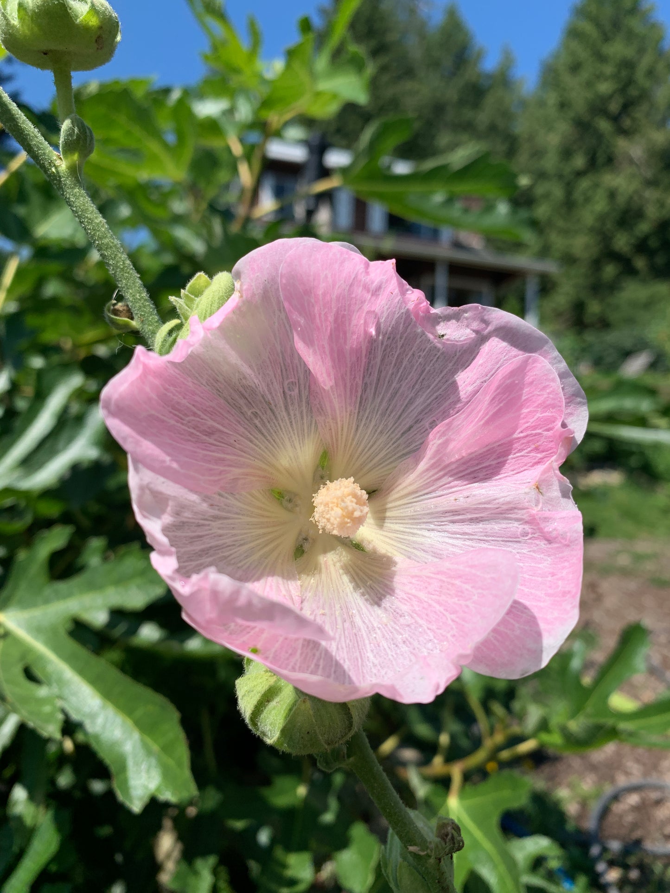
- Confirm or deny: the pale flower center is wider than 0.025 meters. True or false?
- false
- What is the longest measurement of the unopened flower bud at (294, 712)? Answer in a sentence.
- The true length of the unopened flower bud at (294, 712), not its pixel size, is 0.023 meters.
